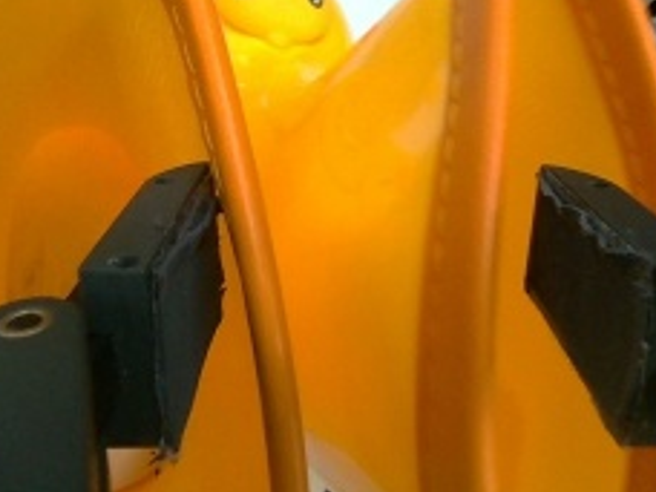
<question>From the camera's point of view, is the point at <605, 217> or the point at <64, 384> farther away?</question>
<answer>The point at <605, 217>.</answer>
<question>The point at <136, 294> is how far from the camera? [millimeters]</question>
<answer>75 millimeters.</answer>
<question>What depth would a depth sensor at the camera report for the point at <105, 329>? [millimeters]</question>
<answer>77 millimeters.</answer>
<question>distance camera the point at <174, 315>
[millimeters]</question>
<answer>81 millimeters.</answer>
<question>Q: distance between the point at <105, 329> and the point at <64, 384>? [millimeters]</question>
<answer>14 millimeters.</answer>
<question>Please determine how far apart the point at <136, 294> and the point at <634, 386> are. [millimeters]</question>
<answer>64 millimeters.</answer>
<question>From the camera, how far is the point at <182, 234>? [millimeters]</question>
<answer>87 millimeters.</answer>
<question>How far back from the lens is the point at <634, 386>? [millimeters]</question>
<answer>80 millimeters.</answer>
